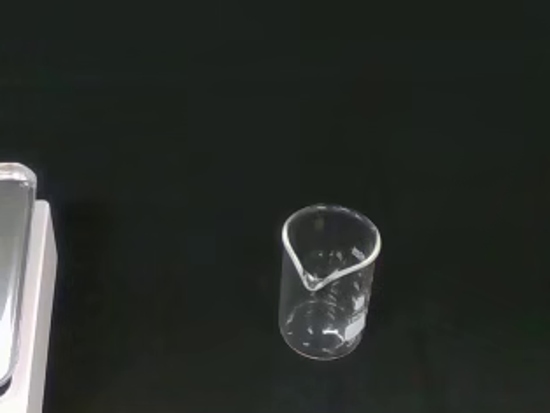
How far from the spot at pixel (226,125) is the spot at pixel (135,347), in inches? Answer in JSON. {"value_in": 8}
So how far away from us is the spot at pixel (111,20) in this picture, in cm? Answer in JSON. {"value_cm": 85}
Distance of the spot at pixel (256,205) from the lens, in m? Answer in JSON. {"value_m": 0.71}
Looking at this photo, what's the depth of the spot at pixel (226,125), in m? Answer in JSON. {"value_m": 0.77}
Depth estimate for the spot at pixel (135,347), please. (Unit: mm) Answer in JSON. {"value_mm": 622}
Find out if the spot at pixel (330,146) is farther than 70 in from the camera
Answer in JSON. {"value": false}
